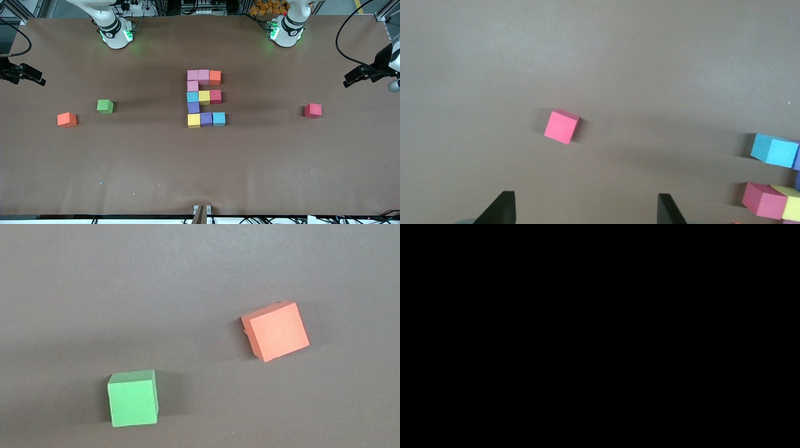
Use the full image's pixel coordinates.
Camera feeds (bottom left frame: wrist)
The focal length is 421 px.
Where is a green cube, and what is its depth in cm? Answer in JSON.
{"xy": [133, 399], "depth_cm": 54.9}
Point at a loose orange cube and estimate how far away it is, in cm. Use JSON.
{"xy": [275, 329], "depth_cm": 53.0}
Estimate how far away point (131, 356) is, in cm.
60.0
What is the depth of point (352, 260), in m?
0.573
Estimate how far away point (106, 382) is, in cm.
60.7
